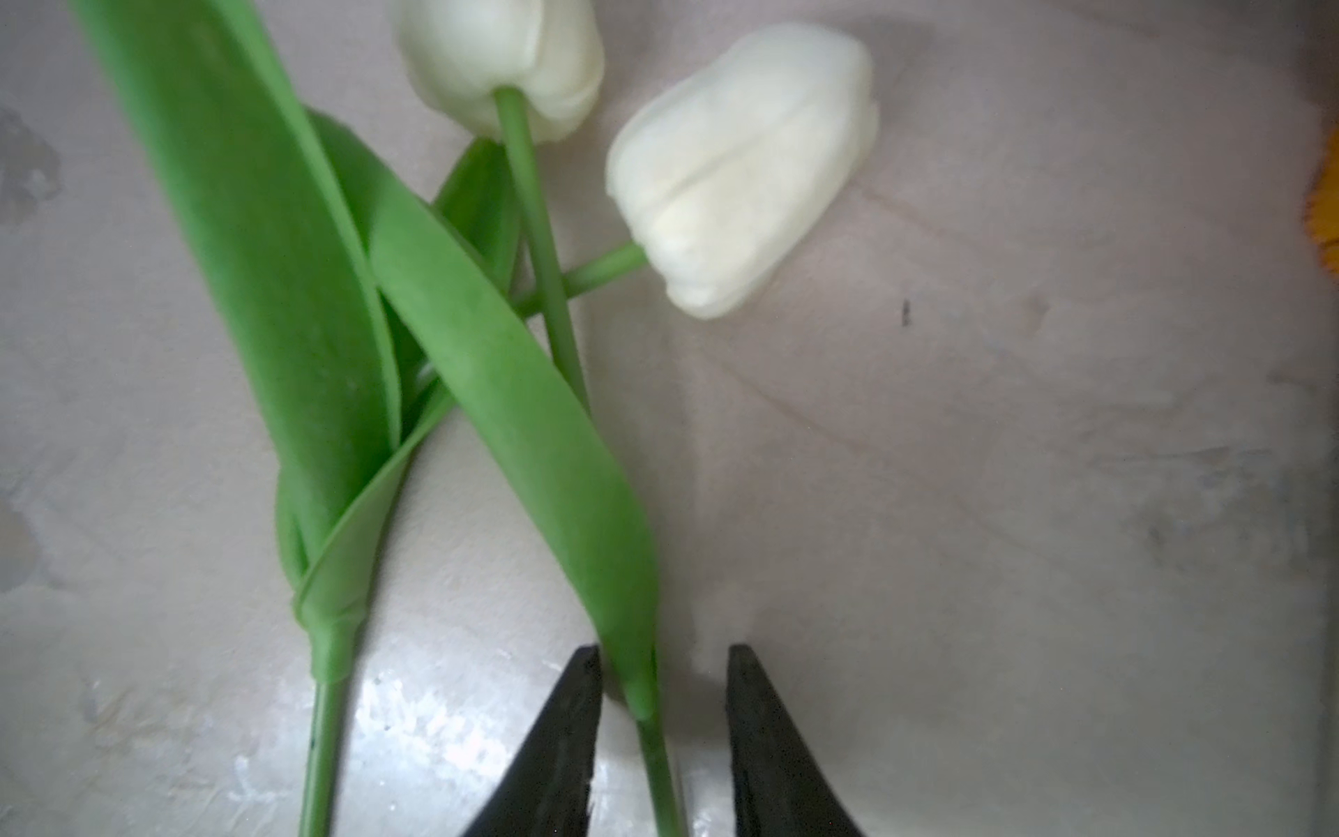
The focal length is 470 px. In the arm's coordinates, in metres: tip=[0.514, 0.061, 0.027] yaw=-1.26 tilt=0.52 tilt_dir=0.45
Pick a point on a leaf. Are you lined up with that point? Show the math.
Leaf: at (323, 309)
Going straight down, the gripper lands at: (657, 682)
Offset right in the picture ≈ -0.045 m
Offset up in the picture ≈ 0.063 m
Picture right, in the arm's axes = (cos(yaw), sin(yaw)) = (cos(-1.26), sin(-1.26)) = (0.306, -0.952)
Picture up, in the arm's axes = (-sin(yaw), cos(yaw)) = (0.952, 0.306)
Move = offset right × picture right + offset up × picture up = -0.045 × (0.306, -0.952) + 0.063 × (0.952, 0.306) = (0.046, 0.062) m
Target = tip + move = (0.514, 0.061) + (0.046, 0.062) = (0.560, 0.123) m
Length of the move = √(0.046² + 0.062²) = 0.077 m
Lined up (within 0.02 m)? 0.077 ≥ 0.02, so no
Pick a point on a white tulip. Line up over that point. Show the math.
White tulip: at (476, 47)
Going straight down, the gripper lands at: (657, 682)
Offset right in the picture ≈ -0.026 m
Offset up in the picture ≈ 0.103 m
Picture right, in the arm's axes = (cos(yaw), sin(yaw)) = (cos(-1.26), sin(-1.26)) = (0.306, -0.952)
Picture up, in the arm's axes = (-sin(yaw), cos(yaw)) = (0.952, 0.306)
Move = offset right × picture right + offset up × picture up = -0.026 × (0.306, -0.952) + 0.103 × (0.952, 0.306) = (0.090, 0.056) m
Target = tip + move = (0.514, 0.061) + (0.090, 0.056) = (0.604, 0.117) m
Length of the move = √(0.090² + 0.056²) = 0.106 m
Lined up before the move (within 0.02 m)? 0.106 ≥ 0.02, so no
